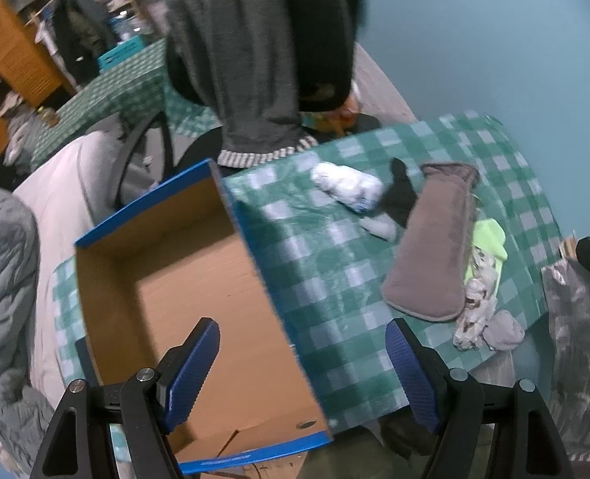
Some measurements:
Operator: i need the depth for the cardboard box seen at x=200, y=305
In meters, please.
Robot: About 0.331 m.
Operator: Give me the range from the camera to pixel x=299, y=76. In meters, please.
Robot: About 0.514 m.
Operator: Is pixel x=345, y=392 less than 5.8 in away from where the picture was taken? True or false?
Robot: False.
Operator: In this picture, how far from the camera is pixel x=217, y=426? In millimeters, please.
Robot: About 281 mm.
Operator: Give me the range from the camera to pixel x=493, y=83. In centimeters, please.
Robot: About 35.6 cm.
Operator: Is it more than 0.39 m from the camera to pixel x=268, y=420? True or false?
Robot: False.
